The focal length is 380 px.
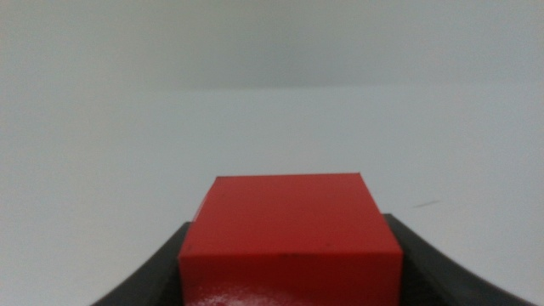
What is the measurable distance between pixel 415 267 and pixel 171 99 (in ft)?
0.531

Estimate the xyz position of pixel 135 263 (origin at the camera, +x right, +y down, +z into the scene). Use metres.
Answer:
(-0.083, 0.064, 0.228)

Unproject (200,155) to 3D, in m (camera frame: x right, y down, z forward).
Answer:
(-0.042, 0.000, 0.214)

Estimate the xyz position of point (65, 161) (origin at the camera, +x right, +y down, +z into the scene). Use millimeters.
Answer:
(-119, 3, 217)

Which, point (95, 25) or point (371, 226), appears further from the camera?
point (95, 25)

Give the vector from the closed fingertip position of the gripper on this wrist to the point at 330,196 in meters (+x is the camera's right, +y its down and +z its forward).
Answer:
(0.015, -0.014, 0.017)

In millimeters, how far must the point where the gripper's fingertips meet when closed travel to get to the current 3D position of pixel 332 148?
101

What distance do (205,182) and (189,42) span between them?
76 mm

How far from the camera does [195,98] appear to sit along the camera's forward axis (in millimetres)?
208

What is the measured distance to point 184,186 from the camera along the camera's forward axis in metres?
0.218

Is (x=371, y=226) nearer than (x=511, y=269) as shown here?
Yes

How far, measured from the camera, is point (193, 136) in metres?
0.212

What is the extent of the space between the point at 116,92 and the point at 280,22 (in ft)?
0.314

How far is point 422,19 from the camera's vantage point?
19.8 centimetres

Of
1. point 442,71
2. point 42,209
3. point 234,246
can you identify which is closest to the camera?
point 234,246

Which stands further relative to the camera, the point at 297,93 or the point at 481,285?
the point at 297,93

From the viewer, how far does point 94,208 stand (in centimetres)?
22.2

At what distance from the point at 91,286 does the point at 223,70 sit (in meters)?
0.151

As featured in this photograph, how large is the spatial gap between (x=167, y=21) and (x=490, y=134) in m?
0.182

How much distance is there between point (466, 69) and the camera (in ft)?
0.662

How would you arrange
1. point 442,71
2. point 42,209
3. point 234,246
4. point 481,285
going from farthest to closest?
1. point 42,209
2. point 442,71
3. point 234,246
4. point 481,285

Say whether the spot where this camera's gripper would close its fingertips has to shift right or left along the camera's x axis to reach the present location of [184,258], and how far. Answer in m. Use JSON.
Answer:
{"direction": "left", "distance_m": 0.026}

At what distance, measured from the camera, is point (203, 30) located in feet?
0.664

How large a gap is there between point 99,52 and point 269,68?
91 mm

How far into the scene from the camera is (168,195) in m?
0.219

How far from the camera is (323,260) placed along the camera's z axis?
93 millimetres

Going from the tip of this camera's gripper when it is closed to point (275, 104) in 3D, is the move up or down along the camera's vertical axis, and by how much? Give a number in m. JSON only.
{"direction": "up", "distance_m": 0.056}
